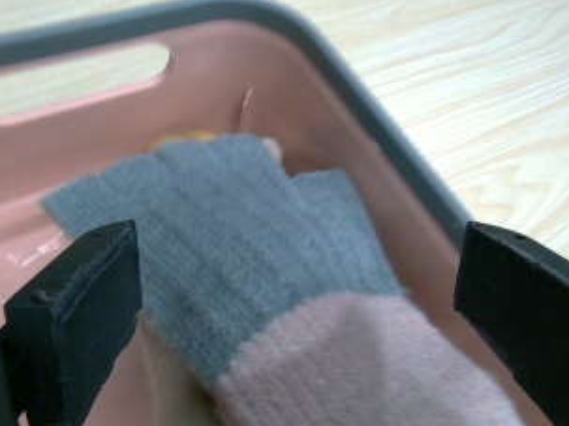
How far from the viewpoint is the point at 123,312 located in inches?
3.31

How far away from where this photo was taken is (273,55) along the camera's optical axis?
190 mm

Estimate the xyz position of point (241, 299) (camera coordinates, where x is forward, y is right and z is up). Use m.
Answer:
(0.162, -0.017, -0.035)

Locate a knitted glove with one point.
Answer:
(241,237)

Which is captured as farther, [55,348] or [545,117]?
[545,117]

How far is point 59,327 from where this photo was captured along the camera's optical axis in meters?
0.061

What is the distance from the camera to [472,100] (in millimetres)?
311

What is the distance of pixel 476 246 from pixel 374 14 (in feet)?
0.981

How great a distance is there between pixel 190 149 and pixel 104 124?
0.137ft

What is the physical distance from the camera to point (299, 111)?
200mm

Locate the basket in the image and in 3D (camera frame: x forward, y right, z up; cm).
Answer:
(367, 119), at (16.5, 3.3, 3.7)

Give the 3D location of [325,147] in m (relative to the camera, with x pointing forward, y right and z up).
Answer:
(0.193, 0.019, 0.031)

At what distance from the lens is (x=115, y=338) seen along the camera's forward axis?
3.20 inches

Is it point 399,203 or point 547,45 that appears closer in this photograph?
point 399,203

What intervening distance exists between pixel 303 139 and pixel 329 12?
17.3 cm

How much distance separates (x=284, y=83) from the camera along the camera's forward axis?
199 mm

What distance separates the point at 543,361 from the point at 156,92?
177 millimetres

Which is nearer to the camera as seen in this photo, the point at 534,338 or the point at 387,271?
the point at 534,338

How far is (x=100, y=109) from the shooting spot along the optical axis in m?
0.180
